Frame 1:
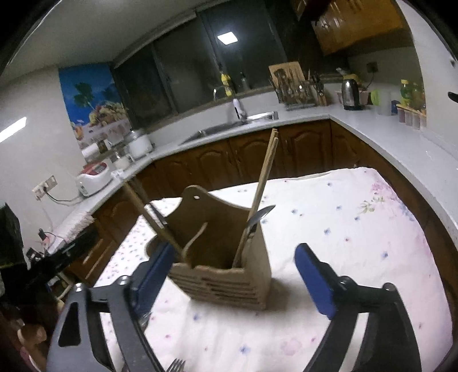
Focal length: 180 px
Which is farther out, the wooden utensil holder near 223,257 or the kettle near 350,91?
the kettle
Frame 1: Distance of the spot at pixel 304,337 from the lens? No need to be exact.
approx. 0.17 meters
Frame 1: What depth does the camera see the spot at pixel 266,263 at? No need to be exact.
approx. 0.23 meters
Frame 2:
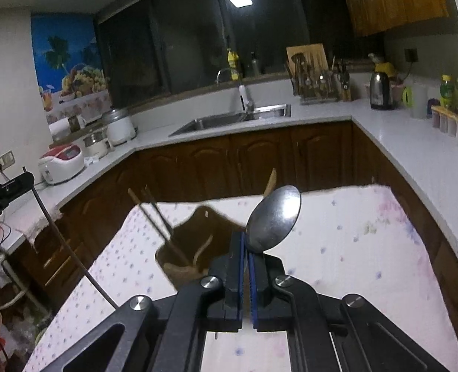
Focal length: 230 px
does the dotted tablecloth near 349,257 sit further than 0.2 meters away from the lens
yes
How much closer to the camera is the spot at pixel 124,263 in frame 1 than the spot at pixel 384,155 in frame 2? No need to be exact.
0.29 meters
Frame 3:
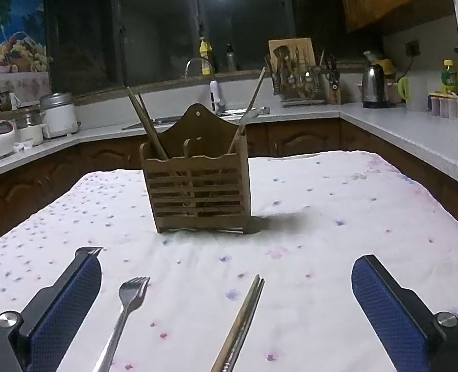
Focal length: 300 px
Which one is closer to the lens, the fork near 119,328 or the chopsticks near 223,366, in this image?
the chopsticks
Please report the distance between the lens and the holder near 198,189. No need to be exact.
approx. 0.44 meters
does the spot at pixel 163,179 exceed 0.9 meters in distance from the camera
no
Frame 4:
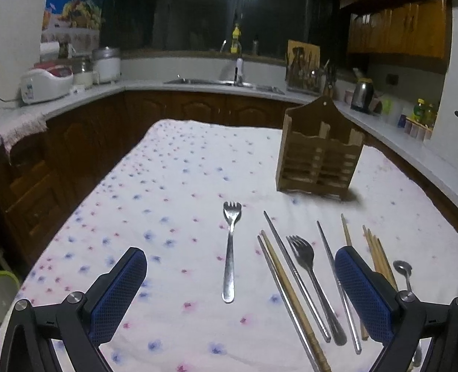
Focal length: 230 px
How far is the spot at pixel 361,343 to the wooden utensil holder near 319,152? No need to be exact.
approx. 0.32 meters
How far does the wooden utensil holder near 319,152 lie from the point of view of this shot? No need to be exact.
approx. 0.39 meters
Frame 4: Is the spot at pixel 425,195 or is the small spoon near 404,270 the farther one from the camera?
the spot at pixel 425,195
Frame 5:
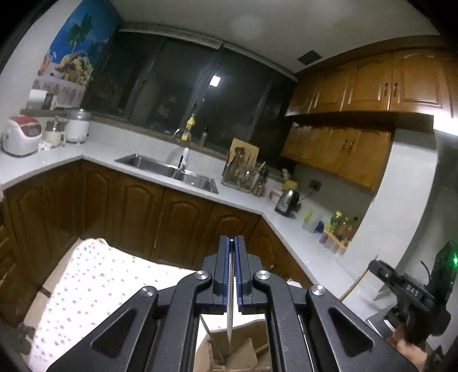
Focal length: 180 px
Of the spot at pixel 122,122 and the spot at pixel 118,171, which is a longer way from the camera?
the spot at pixel 122,122
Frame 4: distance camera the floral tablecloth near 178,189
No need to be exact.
approx. 0.41 meters
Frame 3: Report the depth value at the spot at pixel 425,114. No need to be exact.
approx. 1.12 meters
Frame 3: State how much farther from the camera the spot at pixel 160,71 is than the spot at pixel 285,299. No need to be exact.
approx. 1.92 meters
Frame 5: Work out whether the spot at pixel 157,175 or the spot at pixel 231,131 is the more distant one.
the spot at pixel 231,131
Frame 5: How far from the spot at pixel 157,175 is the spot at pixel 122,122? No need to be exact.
approx. 0.93 meters
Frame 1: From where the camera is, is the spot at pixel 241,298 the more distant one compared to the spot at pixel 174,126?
no
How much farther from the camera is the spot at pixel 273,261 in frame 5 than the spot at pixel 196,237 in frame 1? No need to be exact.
0.87 meters
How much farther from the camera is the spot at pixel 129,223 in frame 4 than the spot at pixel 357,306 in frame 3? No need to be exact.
0.06 meters
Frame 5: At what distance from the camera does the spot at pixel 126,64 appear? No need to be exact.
approx. 1.35 meters
